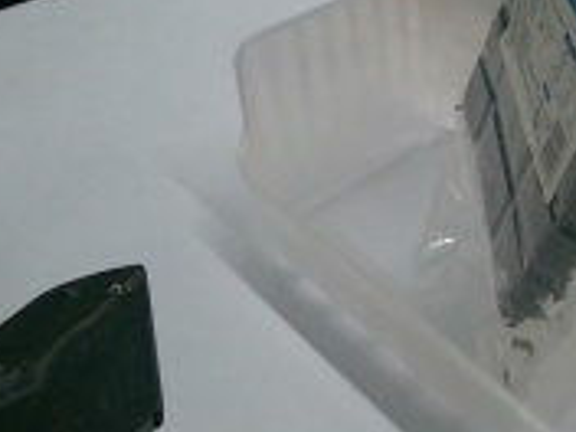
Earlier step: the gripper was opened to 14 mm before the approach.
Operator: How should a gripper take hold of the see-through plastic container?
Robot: Grip it gently by the rim or a side wall and keep it level so its contents don't spill.
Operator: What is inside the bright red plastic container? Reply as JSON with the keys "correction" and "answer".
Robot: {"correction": "The plastic container is translucent white, not bright red.", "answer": "A grey, block-like item with a grid of lines and a printed label"}
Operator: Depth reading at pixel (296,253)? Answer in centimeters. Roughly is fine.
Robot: ~31 centimetres.
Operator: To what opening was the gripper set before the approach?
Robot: 14 mm
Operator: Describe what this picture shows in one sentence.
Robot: A translucent plastic container holding a grey, gridded item with a printed label sits on a white surface, with a dark gripper finger at the lower left.
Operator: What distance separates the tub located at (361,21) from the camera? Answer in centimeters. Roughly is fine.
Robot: ~32 centimetres.
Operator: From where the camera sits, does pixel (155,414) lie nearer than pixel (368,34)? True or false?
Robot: True.
